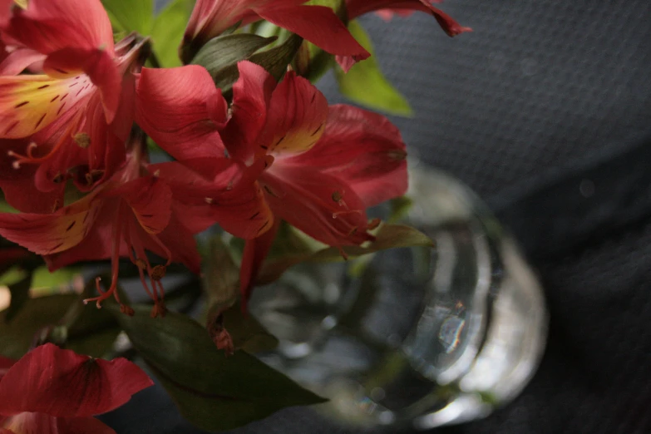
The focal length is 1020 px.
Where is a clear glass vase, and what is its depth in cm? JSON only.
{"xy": [414, 319], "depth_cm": 38.7}
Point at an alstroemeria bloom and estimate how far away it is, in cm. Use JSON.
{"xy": [287, 149], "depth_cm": 24.0}
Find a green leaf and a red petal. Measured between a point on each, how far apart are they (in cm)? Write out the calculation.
Green leaf: at (209, 372), depth ~ 25.4 cm
Red petal: at (361, 155), depth ~ 24.9 cm
Offset in the image plane ~ 6.6 cm
Depth offset = 25.4 - 24.9 = 0.5 cm
Distance = sqrt(offset in the image plane**2 + depth offset**2) = sqrt(6.6**2 + 0.5**2) = 6.6 cm
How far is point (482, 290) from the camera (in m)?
0.39
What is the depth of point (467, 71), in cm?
49.7
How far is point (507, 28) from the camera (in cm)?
49.1
